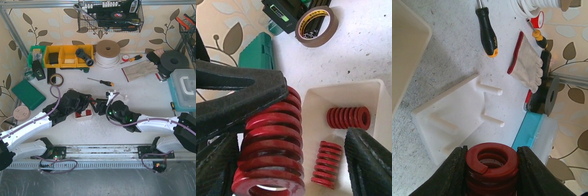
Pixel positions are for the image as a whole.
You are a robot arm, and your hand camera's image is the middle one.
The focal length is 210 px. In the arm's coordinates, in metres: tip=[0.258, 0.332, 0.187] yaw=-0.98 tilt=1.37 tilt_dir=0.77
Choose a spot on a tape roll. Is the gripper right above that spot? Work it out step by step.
Tape roll: at (317, 27)
Where the gripper would land: (288, 140)
Gap right in the image ≈ -0.060 m, ignoring height (the point only appears right of the landing spot because of the viewpoint)
Gap up in the image ≈ 0.383 m
Image right, in the arm's axes = (cos(yaw), sin(yaw)) = (cos(-0.98), sin(-0.98)) = (0.557, -0.830)
Image up, in the arm's axes = (-sin(yaw), cos(yaw)) = (0.830, 0.557)
Move = gap right × image right + gap up × image up = -0.060 × (0.557, -0.830) + 0.383 × (0.830, 0.557) = (0.284, 0.263) m
Goal = tip + move = (0.258, 0.332) + (0.284, 0.263) = (0.542, 0.595) m
Length of the move = √(0.284² + 0.263²) = 0.387 m
Lined up (within 0.02 m)? 0.387 ≥ 0.02, so no
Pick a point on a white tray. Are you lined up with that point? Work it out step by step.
White tray: at (385, 102)
Where the gripper would land: (288, 140)
Gap right in the image ≈ 0.022 m
Gap up in the image ≈ 0.086 m
Image right, in the arm's axes = (cos(yaw), sin(yaw)) = (cos(-0.98), sin(-0.98)) = (0.557, -0.830)
Image up, in the arm's axes = (-sin(yaw), cos(yaw)) = (0.830, 0.557)
Move = gap right × image right + gap up × image up = 0.022 × (0.557, -0.830) + 0.086 × (0.830, 0.557) = (0.084, 0.030) m
Goal = tip + move = (0.258, 0.332) + (0.084, 0.030) = (0.342, 0.362) m
Length of the move = √(0.084² + 0.030²) = 0.089 m
Lined up (within 0.02 m)? 0.089 ≥ 0.02, so no
